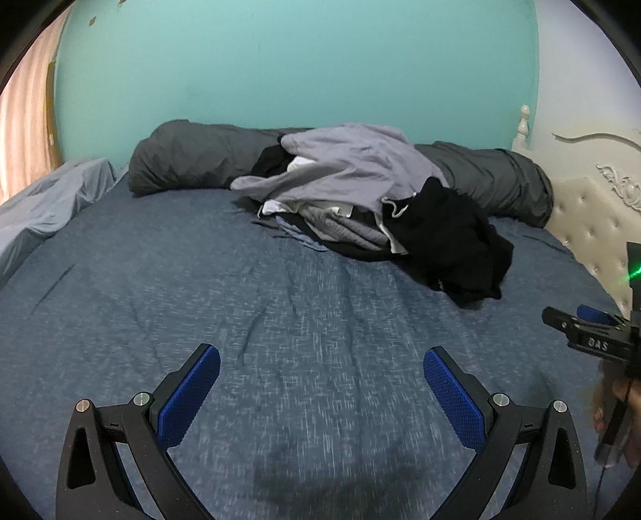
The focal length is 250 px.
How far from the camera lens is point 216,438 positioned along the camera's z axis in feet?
0.70

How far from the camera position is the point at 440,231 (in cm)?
42.1

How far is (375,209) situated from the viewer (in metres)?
0.50

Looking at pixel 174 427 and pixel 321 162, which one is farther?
pixel 321 162

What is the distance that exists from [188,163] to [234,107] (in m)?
0.41

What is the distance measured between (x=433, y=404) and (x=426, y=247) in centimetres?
28.3

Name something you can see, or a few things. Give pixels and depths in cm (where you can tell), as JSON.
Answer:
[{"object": "lilac-grey garment", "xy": [353, 168], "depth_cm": 50.7}, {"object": "light grey-blue sheet", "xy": [48, 208]}, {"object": "crumpled black garment", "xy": [453, 240], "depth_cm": 41.9}, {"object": "long dark grey rolled duvet", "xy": [192, 160], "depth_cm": 71.3}, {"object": "blue bed", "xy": [281, 312], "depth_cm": 38.4}]

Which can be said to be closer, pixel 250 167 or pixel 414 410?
pixel 414 410

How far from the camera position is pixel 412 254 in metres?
0.47

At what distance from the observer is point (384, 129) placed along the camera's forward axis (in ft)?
2.22

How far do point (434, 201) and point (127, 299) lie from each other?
1.999 ft

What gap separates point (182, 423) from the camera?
0.07 m

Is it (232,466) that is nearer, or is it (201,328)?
(232,466)

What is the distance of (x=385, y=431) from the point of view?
9.55 inches

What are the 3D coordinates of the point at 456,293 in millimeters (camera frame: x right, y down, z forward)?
(271, 44, 439)

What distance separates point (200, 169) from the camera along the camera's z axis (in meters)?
0.73

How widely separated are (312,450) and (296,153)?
680 mm

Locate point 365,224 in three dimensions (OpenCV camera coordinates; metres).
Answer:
(0.098, -0.104, 0.530)
